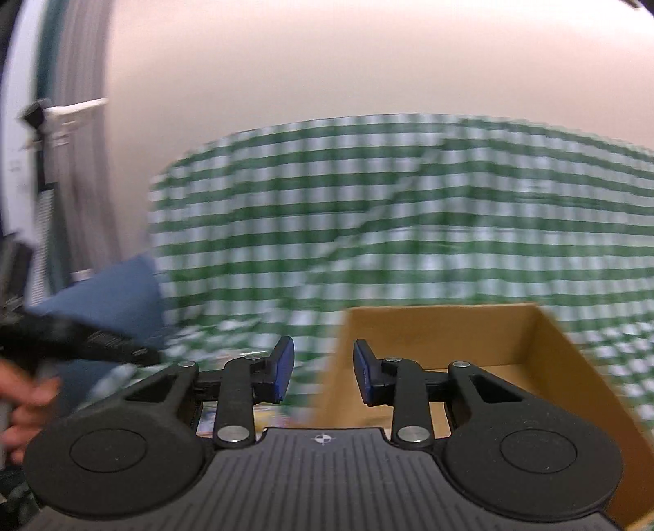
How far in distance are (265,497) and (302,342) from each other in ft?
1.66

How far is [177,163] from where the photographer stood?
66.6 cm

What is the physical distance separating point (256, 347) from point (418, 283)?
0.33 m

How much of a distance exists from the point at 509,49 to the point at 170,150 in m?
1.07

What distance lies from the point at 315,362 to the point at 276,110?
0.65 m

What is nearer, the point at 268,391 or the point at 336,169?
the point at 268,391

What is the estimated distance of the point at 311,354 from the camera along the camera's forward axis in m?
0.52

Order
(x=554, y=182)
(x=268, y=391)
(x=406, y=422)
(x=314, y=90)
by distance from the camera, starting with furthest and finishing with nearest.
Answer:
(x=314, y=90) → (x=554, y=182) → (x=268, y=391) → (x=406, y=422)

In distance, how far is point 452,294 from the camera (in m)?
0.54

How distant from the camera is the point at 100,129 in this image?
2.629 feet

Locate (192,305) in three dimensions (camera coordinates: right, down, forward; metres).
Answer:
(-0.288, 0.069, 0.626)

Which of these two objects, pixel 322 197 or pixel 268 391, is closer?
pixel 268 391

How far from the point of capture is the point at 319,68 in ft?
2.24

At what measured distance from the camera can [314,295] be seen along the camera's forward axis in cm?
60.2

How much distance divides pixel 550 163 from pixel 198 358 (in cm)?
85.5

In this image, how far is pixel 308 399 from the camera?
1.349 feet

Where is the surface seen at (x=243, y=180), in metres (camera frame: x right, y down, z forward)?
(-0.178, -0.207, 0.642)

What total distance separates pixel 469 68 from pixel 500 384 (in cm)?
86.2

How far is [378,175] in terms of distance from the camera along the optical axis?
609 millimetres

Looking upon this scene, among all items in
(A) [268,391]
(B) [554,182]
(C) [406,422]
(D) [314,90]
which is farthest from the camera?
(D) [314,90]

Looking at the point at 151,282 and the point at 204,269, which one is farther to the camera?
the point at 204,269

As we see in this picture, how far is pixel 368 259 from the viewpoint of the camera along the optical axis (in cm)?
59.2

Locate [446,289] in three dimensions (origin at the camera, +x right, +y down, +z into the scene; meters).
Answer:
(0.232, 0.030, 0.549)
